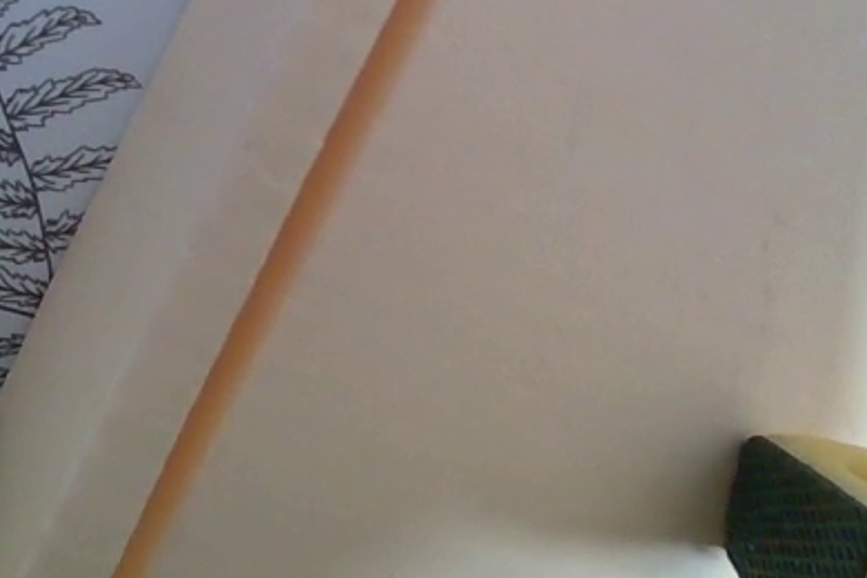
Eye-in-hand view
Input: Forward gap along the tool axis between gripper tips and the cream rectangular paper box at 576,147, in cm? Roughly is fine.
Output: 1
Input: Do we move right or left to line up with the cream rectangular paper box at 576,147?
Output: right
